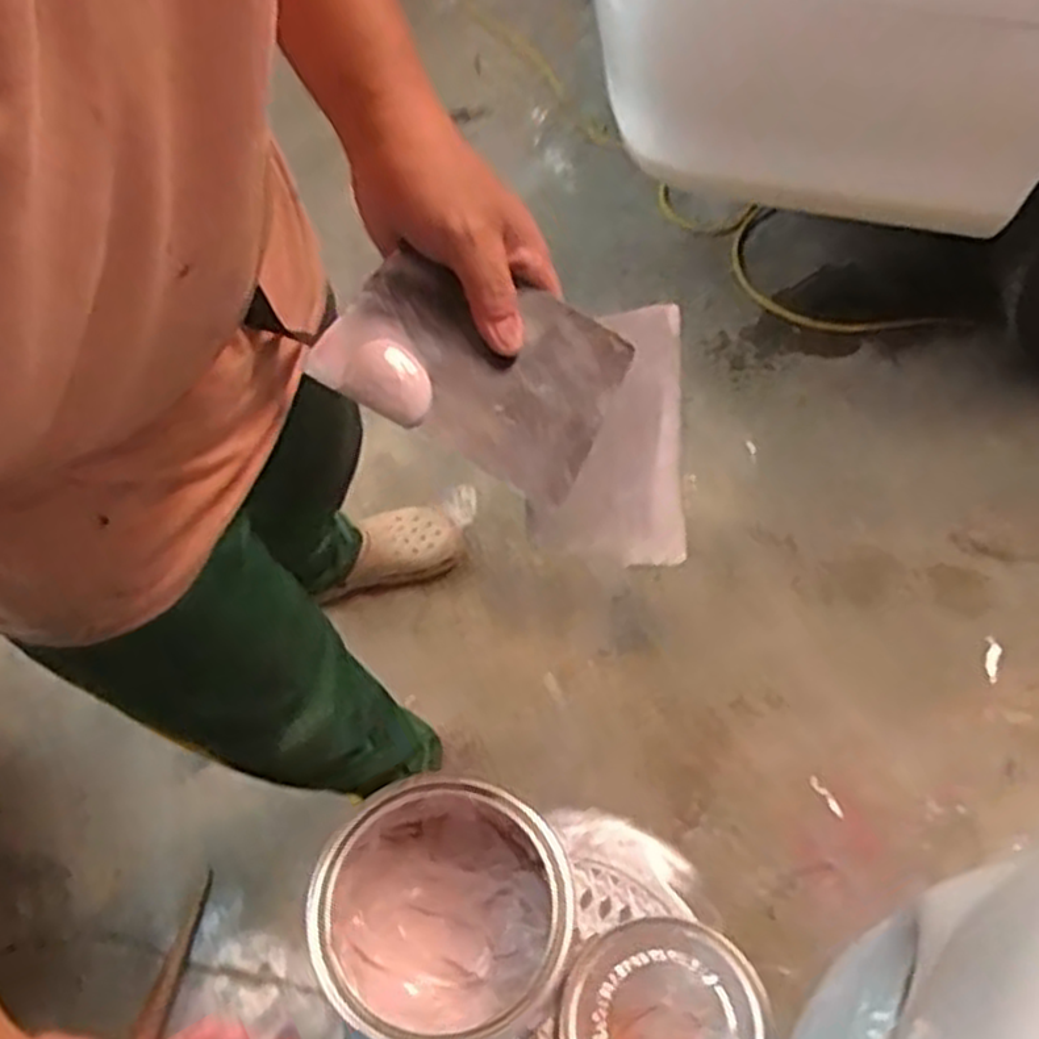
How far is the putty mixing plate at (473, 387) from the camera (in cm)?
47.4
